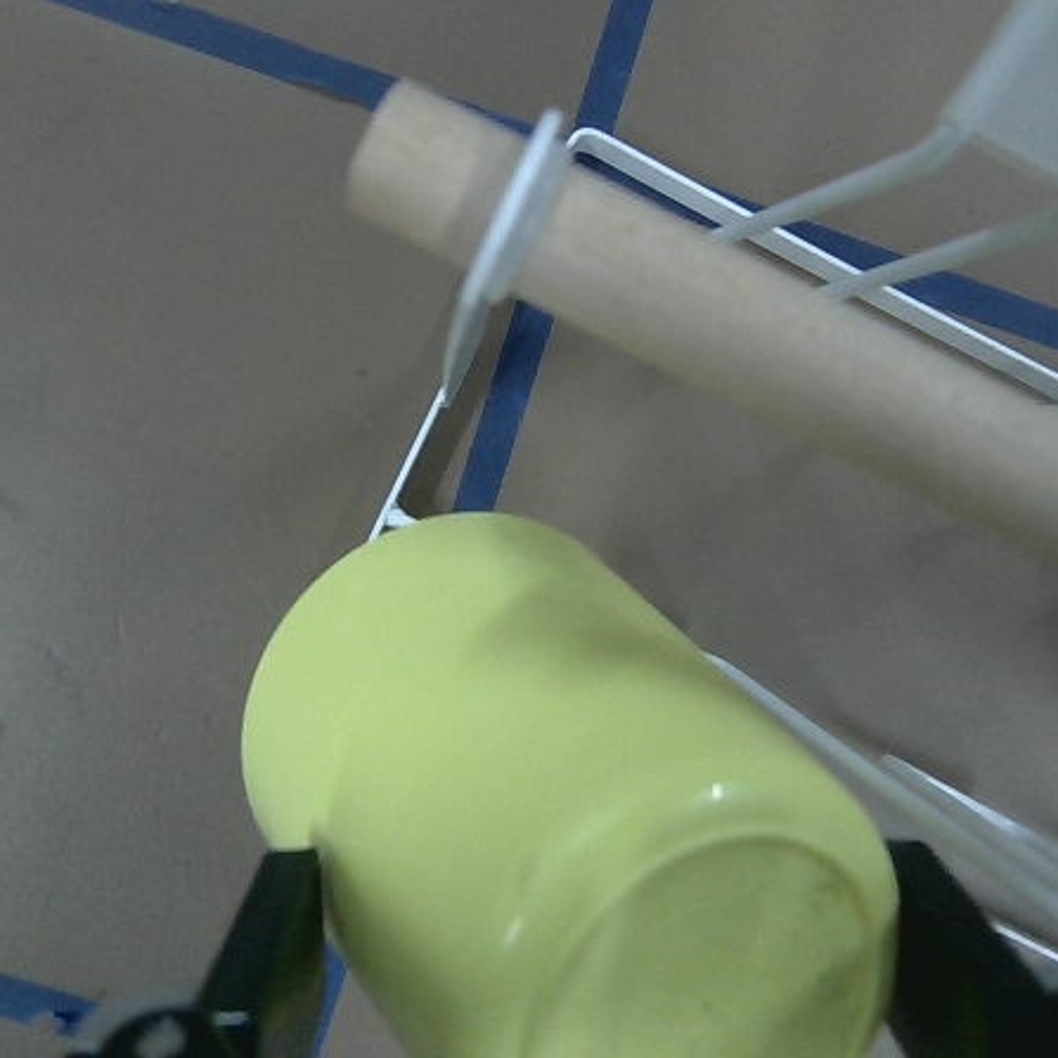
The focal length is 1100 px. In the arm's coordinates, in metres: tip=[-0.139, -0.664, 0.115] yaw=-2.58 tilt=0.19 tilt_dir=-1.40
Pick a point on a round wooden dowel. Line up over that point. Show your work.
Round wooden dowel: at (813, 372)
Where the gripper would land: (589, 886)
Offset right in the image ≈ 0.014 m
Offset up in the image ≈ 0.065 m
Image right, in the arm's axes = (cos(yaw), sin(yaw)) = (cos(-2.58), sin(-2.58)) = (-0.846, -0.533)
Image up, in the arm's axes = (-sin(yaw), cos(yaw)) = (0.533, -0.846)
Move = offset right × image right + offset up × image up = 0.014 × (-0.846, -0.533) + 0.065 × (0.533, -0.846) = (0.023, -0.062) m
New position = tip + move = (-0.139, -0.664) + (0.023, -0.062) = (-0.116, -0.726) m
Distance to move = √(0.023² + (-0.062)²) = 0.066 m
Lined up before the move (within 0.02 m)? 0.066 ≥ 0.02, so no
